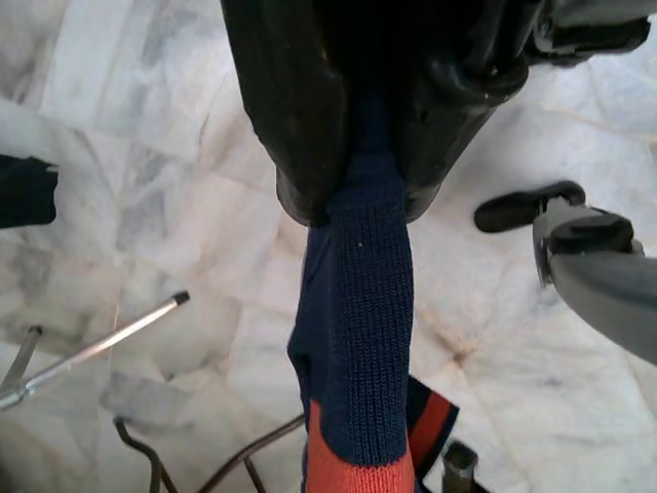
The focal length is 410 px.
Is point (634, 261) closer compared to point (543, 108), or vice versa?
point (634, 261)

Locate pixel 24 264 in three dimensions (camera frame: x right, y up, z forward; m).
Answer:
(-0.714, -0.022, 0.951)

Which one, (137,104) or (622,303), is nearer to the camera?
(622,303)

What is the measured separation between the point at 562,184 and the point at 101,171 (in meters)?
0.90

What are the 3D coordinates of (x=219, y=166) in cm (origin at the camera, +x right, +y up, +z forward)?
(-21.4, 17.4, 80.5)

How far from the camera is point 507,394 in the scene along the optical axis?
877 millimetres

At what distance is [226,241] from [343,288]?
817 millimetres

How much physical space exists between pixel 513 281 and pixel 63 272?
98.7 centimetres

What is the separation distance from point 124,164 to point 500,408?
0.96 meters

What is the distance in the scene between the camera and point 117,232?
889mm

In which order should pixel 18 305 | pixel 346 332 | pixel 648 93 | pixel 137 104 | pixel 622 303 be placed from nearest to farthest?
pixel 346 332 → pixel 622 303 → pixel 648 93 → pixel 137 104 → pixel 18 305

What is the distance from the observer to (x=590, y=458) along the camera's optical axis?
0.89 m

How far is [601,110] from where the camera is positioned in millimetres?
657

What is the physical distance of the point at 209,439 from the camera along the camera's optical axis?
103.6 centimetres

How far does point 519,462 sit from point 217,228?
0.87 meters

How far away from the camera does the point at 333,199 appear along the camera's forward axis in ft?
0.24

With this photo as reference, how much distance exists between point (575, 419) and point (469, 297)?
37.3 cm

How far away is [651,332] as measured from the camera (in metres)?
0.27

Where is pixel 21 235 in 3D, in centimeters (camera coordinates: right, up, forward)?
(-70.5, 4.5, 93.0)

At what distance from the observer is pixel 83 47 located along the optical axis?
77.9 cm

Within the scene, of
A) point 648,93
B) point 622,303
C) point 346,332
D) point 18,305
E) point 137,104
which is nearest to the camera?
point 346,332

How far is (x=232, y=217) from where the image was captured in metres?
0.83

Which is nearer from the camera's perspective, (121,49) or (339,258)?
(339,258)
